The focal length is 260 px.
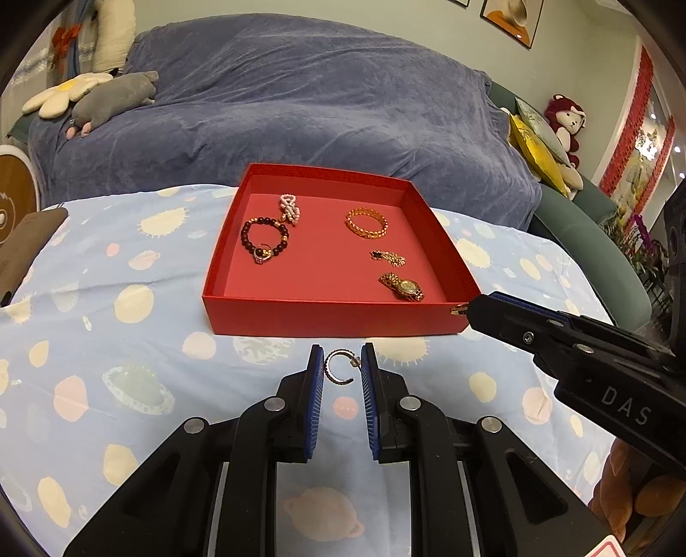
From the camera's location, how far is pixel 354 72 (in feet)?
2.899

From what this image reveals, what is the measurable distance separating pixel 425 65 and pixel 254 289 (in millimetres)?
1481

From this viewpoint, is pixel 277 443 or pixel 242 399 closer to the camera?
pixel 277 443

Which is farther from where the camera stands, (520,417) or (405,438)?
(520,417)

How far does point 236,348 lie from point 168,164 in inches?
29.58

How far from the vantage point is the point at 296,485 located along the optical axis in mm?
138

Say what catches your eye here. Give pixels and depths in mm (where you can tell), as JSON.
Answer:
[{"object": "tray", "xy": [335, 316], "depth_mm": 202}, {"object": "hoop", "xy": [339, 372]}]

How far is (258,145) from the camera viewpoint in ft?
2.185

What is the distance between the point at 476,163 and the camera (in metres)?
0.856

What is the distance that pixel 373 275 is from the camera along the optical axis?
0.953 ft

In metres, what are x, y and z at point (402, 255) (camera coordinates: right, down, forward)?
(0.072, -0.041, 0.325)

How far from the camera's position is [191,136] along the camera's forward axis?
0.602 meters

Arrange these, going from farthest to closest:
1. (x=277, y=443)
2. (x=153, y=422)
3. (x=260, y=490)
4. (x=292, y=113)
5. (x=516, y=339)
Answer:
1. (x=292, y=113)
2. (x=153, y=422)
3. (x=516, y=339)
4. (x=277, y=443)
5. (x=260, y=490)

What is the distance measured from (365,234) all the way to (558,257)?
50.9 cm

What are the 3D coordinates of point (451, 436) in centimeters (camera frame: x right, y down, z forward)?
(3.0, 4.2, 6.2)

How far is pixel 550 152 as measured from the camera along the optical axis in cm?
107.5

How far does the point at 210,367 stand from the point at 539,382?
337mm

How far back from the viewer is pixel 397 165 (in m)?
0.782
